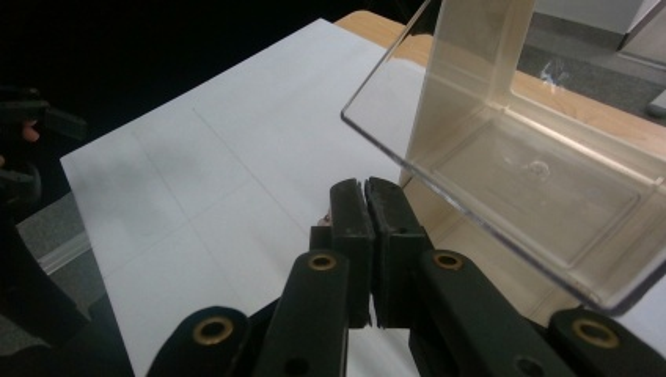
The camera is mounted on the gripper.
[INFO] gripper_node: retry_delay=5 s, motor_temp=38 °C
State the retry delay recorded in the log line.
5 s
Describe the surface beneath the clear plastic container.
It is a wooden tabletop partly covered by a large white sheet or board.
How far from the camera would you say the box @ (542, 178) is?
approximately 8.3 inches
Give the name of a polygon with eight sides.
Octagon
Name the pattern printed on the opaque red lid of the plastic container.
The lid is clear, not opaque red.
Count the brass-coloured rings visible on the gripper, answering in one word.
Four
